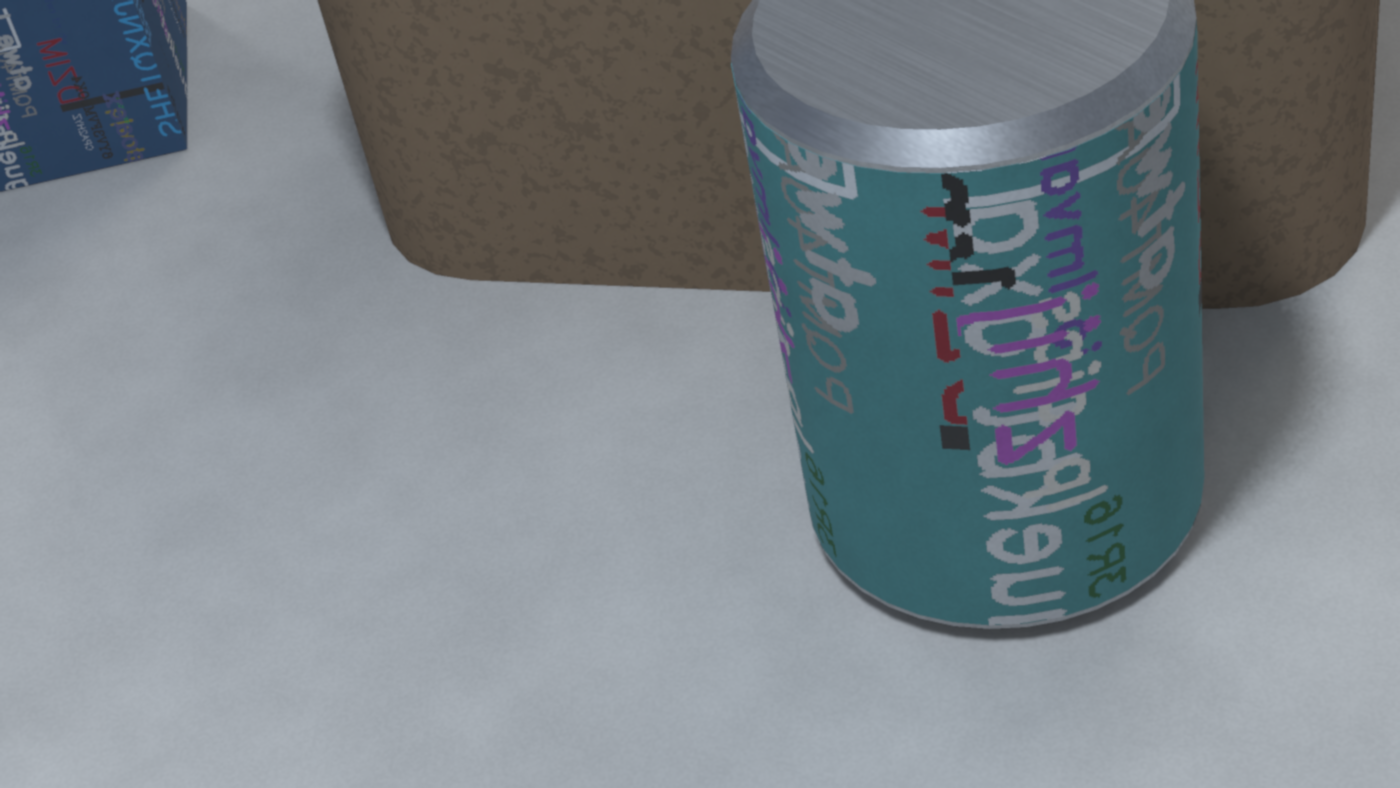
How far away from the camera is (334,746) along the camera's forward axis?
42.3 centimetres

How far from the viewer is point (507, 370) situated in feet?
1.620

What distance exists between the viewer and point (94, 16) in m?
0.547

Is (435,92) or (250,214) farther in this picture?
(250,214)

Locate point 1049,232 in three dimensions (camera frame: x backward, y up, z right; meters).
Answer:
(-0.356, 0.025, 0.053)

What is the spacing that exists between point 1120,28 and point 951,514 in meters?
0.088

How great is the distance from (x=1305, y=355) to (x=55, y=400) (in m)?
0.265

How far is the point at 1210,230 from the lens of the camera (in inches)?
18.13

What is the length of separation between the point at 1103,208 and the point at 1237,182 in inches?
4.11

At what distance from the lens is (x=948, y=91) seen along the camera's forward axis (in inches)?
13.95

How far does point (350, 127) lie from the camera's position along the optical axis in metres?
0.572

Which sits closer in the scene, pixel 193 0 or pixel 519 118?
pixel 519 118

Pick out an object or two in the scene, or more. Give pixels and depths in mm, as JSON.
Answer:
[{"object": "can", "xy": [984, 290], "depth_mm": 362}]

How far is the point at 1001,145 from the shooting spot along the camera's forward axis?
1.136 ft

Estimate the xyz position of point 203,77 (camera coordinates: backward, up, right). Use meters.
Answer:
(-0.599, 0.081, -0.127)

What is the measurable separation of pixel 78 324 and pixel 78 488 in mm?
56

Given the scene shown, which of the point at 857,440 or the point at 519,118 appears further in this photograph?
the point at 519,118

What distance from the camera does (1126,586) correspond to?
1.357ft
